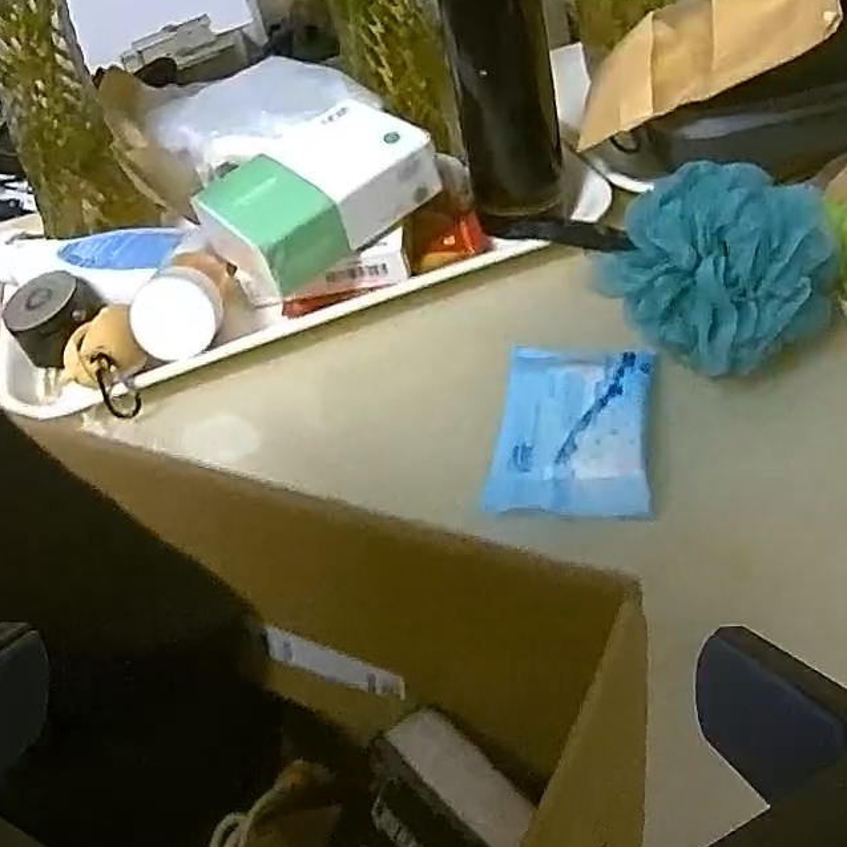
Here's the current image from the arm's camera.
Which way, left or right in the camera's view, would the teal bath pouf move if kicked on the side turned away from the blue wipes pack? Left.
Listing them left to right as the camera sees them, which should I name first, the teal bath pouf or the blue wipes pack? The blue wipes pack.
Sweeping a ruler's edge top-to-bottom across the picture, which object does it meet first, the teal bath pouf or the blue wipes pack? The teal bath pouf.
